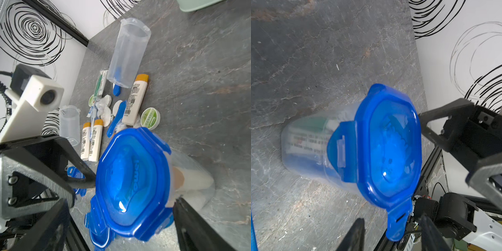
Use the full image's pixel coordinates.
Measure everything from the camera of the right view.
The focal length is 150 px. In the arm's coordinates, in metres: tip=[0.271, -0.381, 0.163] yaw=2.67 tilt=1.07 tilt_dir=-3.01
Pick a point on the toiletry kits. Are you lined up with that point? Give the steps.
Toiletry kits: pixel (308, 140)
Spot straight below the gripper: (286, 186)
Error right in the picture ≈ -0.008 m, ignoring height (the point only appears right of the landing spot because of the viewpoint)
Error up in the picture ≈ 0.051 m
Picture right, in the arm's axes = (cos(yaw), sin(yaw)) = (cos(2.67), sin(2.67)) = (-0.891, 0.454)
Picture up, in the arm's axes = (-sin(yaw), cos(yaw)) = (-0.454, -0.891)
Move = error right × picture right + error up × picture up = -0.008 × (-0.891, 0.454) + 0.051 × (-0.454, -0.891) = (-0.016, -0.049) m
Target = tip + move = (0.271, -0.381) + (-0.016, -0.049) = (0.255, -0.430) m
Length of the move = √((-0.016)² + (-0.049)²) = 0.052 m
Lined up (within 0.02 m)? 0.052 ≥ 0.02, so no
